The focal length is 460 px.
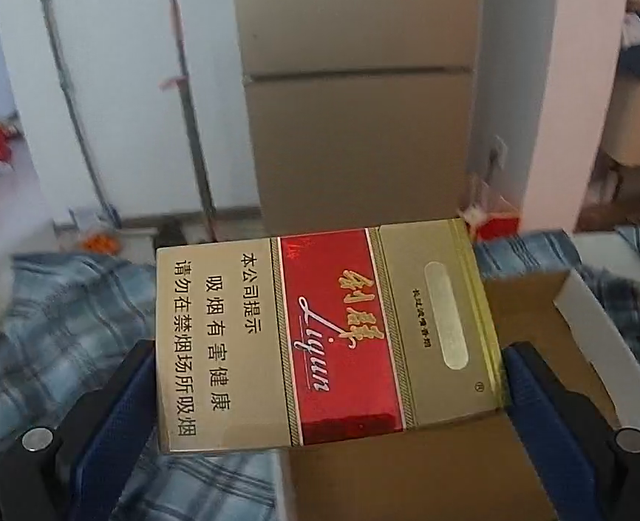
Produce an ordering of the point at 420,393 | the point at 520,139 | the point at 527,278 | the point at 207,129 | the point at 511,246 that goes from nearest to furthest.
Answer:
1. the point at 420,393
2. the point at 527,278
3. the point at 511,246
4. the point at 520,139
5. the point at 207,129

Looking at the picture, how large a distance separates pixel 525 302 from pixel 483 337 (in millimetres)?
261

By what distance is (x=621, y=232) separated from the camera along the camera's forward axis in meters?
0.425

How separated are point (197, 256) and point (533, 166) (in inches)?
50.56

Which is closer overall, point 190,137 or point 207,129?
point 190,137

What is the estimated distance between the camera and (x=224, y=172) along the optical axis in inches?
63.09

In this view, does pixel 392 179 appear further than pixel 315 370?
Yes

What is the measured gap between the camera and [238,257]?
0.116 m

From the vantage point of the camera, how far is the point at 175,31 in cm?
98.8

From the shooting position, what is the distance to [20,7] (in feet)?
3.652

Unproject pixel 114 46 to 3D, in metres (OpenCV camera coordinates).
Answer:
(-0.688, -0.685, 1.267)

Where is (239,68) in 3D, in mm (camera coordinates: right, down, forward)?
(-267, -617, 1365)

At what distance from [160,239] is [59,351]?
1409mm

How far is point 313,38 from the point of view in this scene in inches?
33.90

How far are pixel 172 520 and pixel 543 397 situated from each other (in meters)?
0.233

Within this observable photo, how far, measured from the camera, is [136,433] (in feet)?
0.299

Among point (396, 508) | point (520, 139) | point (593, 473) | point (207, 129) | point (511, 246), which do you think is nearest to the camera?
point (593, 473)

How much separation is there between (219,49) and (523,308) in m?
1.302

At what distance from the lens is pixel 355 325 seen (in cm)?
10.8

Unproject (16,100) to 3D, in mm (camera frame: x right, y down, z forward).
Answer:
(-1128, -558, 1324)

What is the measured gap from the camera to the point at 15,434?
0.771ft

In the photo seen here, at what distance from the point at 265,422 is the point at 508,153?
141.1cm
